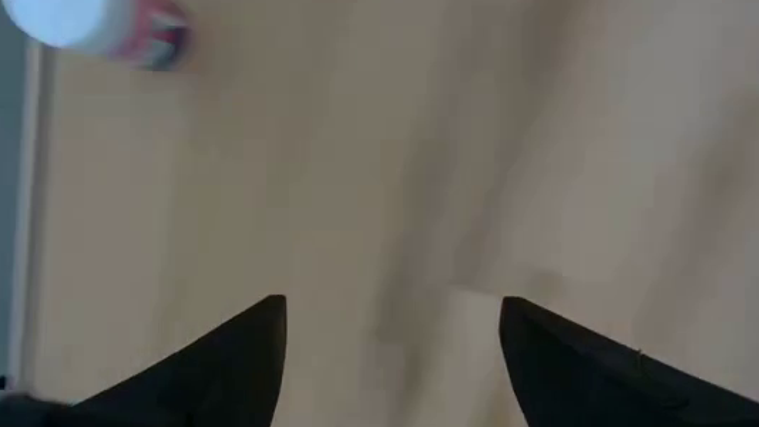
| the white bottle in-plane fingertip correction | 10.3 centimeters left, 7.5 centimeters up |
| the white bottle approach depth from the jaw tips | 8.7 centimeters |
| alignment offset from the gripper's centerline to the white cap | 11.0 centimeters left, 7.5 centimeters up |
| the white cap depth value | 15.8 centimeters |
